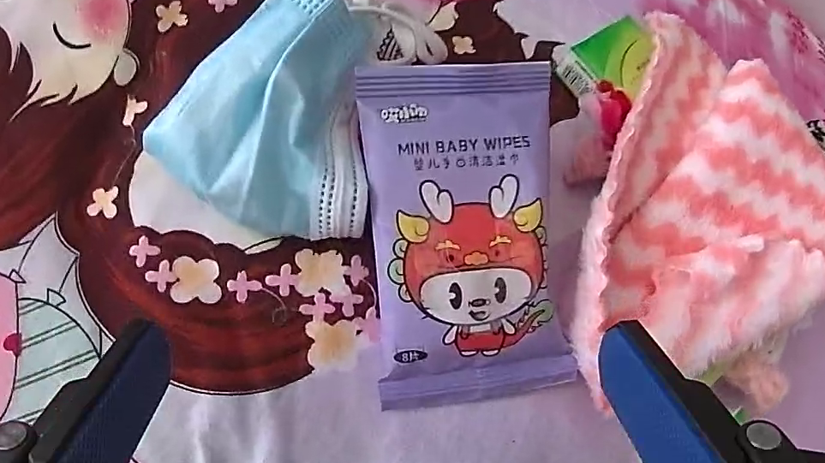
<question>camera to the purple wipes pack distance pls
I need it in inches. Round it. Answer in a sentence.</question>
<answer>The distance between the lens and the purple wipes pack is 6 inches.</answer>
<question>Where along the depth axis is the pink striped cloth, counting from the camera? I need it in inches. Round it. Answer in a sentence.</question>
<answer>Measured from the camera, the pink striped cloth is 6 inches away.</answer>
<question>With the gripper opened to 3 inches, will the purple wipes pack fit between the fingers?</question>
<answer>yes</answer>
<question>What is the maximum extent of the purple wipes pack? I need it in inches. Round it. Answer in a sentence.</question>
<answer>The object referred to as the purple wipes pack is roughly 4 inches long.</answer>
